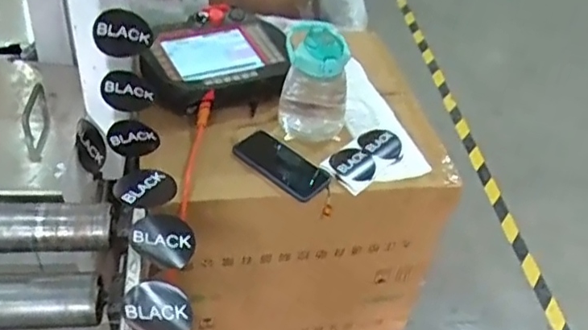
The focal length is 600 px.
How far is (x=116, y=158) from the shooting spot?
3.124ft

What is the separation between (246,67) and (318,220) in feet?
1.111

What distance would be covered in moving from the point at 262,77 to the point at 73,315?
60.7 cm

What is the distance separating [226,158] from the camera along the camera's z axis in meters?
1.030

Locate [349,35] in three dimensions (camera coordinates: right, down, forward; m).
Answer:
(0.141, -0.330, 1.542)

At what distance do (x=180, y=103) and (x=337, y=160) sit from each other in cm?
29.6

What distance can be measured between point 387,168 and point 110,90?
489 mm

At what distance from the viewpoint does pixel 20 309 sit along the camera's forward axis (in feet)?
2.075

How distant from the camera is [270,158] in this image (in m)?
1.171

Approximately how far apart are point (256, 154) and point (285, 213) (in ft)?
0.764

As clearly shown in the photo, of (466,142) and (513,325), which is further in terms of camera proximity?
(466,142)

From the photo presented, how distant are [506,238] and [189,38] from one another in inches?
46.89

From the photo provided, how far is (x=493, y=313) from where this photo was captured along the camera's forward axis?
159.5 centimetres

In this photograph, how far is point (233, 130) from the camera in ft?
3.631

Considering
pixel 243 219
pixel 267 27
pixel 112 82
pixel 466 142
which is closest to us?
pixel 112 82

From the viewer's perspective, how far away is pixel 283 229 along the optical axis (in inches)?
39.77

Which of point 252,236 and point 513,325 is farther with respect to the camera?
point 513,325

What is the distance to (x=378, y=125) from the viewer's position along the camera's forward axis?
116.2cm

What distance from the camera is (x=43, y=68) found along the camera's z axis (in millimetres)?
944

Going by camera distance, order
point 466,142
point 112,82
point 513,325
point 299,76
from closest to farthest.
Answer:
point 112,82
point 299,76
point 513,325
point 466,142

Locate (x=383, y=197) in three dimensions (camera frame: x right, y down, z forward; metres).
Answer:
(0.153, 0.056, 1.033)

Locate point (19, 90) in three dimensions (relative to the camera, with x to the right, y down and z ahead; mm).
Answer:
(-395, -107, 873)

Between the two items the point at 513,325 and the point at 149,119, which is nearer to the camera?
the point at 149,119
